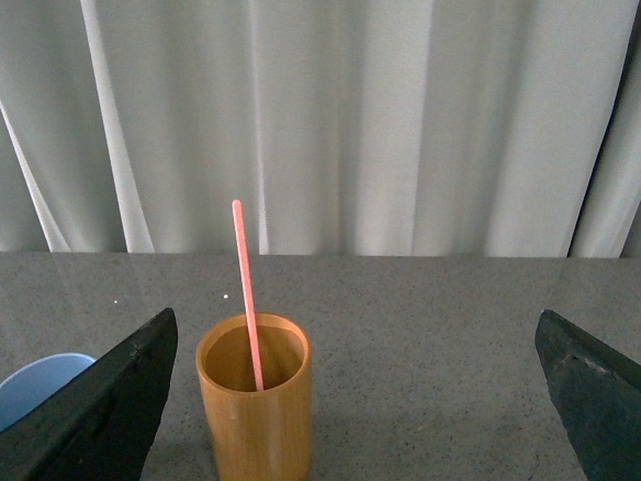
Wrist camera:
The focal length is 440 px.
(1) Quick one: lateral offset from the jaws to the blue cup at x=42, y=377, in cm?
Solution: Left: 21.8 cm.
(2) Measured only along the gripper's pointing direction, how far away from the fingertips is the blue cup at x=42, y=377, in cm?
Solution: ~15.4 cm.
(3) From the camera's perspective on the wrist, up or down to point at the blue cup at x=42, y=377?
Solution: Down.
